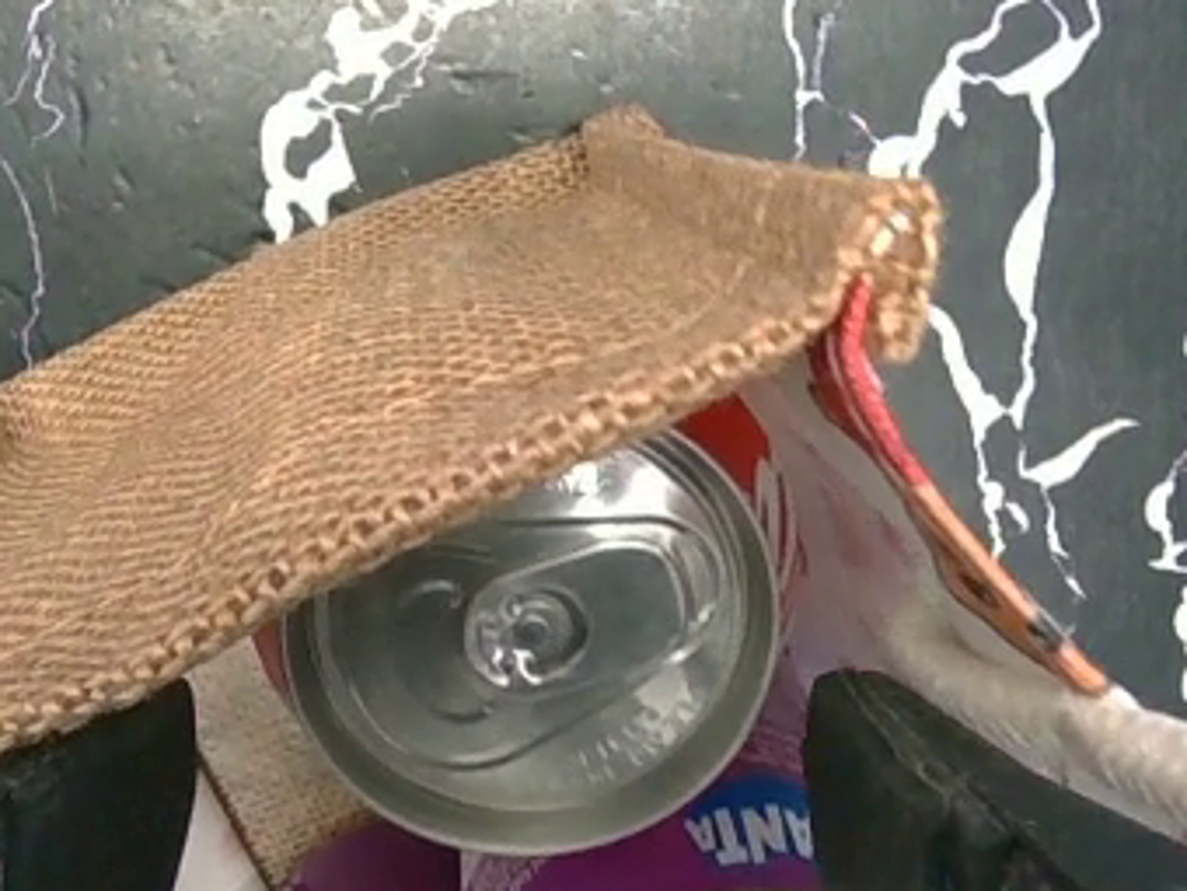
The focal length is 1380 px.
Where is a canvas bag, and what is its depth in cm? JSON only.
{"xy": [420, 347], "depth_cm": 13.7}
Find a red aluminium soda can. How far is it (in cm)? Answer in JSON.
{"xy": [553, 672], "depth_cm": 14.7}
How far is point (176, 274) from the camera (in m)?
0.243
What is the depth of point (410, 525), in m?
0.106
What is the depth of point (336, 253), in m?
0.227
